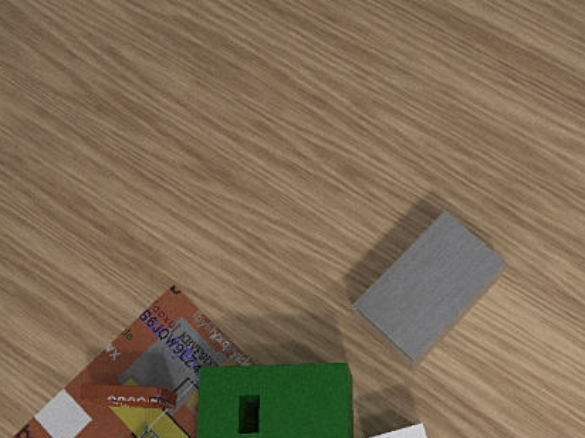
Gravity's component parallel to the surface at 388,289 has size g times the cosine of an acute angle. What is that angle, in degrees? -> 90 deg
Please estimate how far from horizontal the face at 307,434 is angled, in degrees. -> 0 deg
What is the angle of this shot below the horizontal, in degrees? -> 67 deg
